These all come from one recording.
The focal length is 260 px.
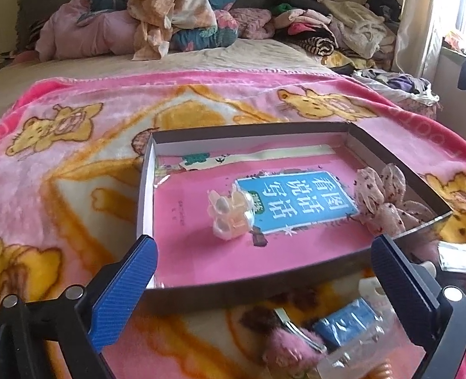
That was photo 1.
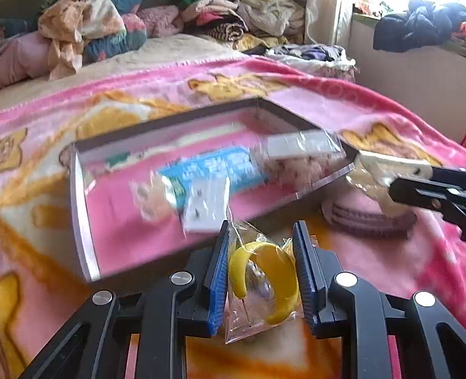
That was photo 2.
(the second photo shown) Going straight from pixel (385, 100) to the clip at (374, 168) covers 40.6 centimeters.
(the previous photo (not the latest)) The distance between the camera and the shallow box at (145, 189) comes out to 25.1 centimeters.
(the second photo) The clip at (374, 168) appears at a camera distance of 16.8 centimeters.
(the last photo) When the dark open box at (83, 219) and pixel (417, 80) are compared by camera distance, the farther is pixel (417, 80).
